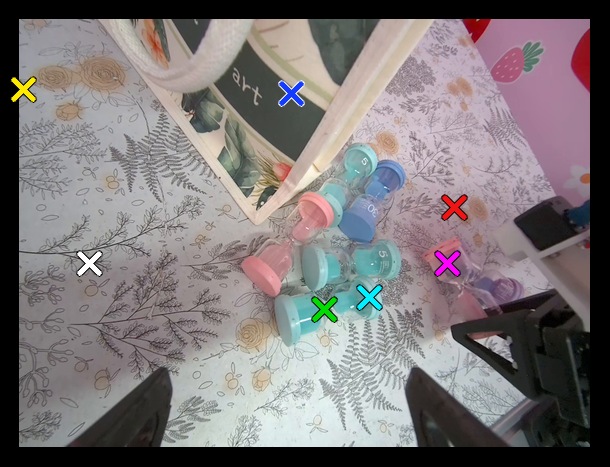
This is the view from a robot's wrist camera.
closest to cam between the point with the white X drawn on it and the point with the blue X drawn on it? point with the blue X drawn on it
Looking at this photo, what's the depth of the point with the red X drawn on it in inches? 15.1
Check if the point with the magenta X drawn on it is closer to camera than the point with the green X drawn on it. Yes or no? No.
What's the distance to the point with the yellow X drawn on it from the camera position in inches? 8.6
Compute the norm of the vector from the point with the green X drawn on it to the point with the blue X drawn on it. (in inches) 6.6
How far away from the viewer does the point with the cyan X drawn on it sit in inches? 9.2
